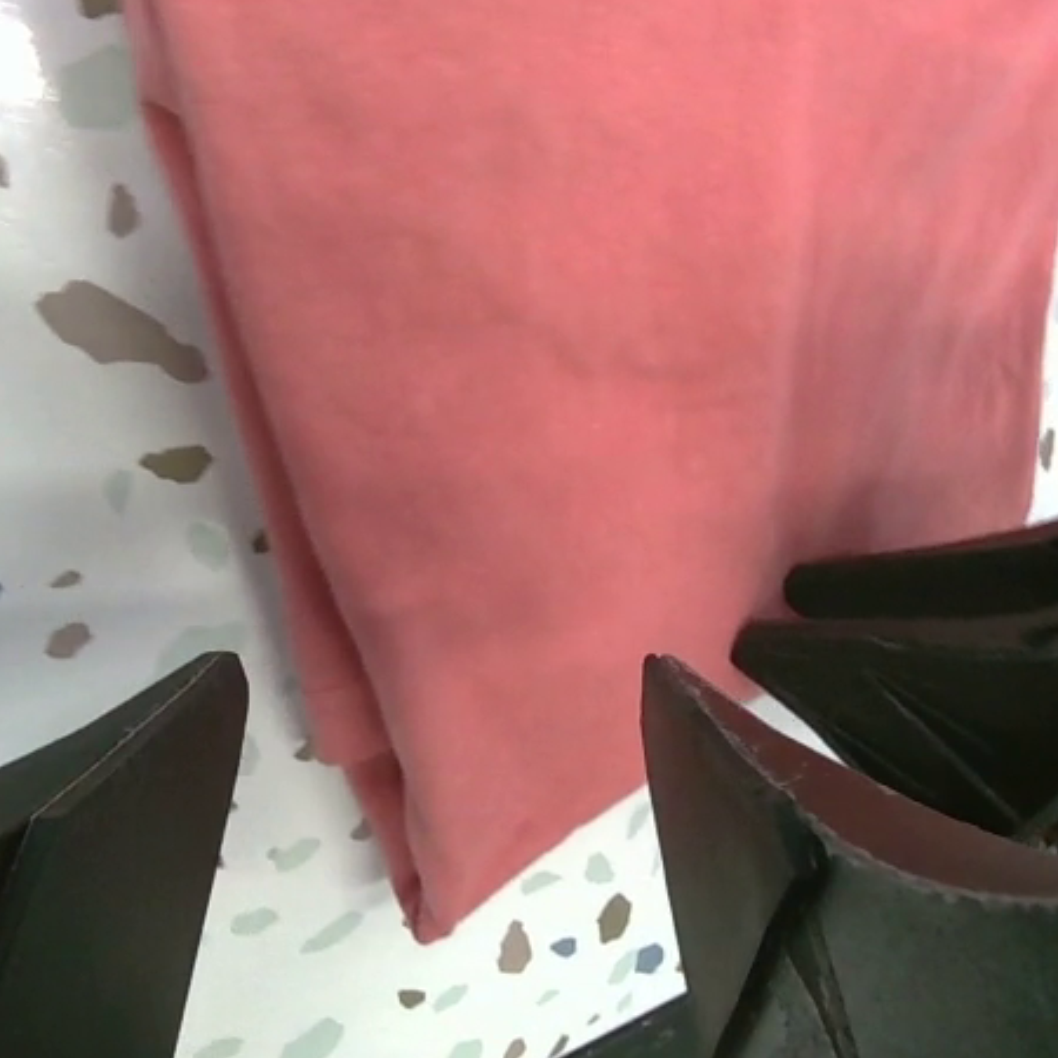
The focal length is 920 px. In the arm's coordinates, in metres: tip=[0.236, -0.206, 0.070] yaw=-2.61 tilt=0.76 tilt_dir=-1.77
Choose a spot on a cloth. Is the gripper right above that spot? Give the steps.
Cloth: pixel (624, 266)
Spot straight below the gripper: (341, 596)
Error right in the picture ≈ 0.068 m
Error up in the picture ≈ 0.061 m
Picture right, in the arm's axes = (cos(yaw), sin(yaw)) = (cos(-2.61), sin(-2.61)) = (-0.862, -0.507)
Picture up, in the arm's axes = (-sin(yaw), cos(yaw)) = (0.507, -0.862)
Move = error right × picture right + error up × picture up = 0.068 × (-0.862, -0.507) + 0.061 × (0.507, -0.862) = (-0.028, -0.087) m
Goal = tip + move = (0.236, -0.206) + (-0.028, -0.087) = (0.208, -0.293) m
Distance to move = √((-0.028)² + (-0.087)²) = 0.091 m
Lined up (within 0.02 m)? 0.091 ≥ 0.02, so no
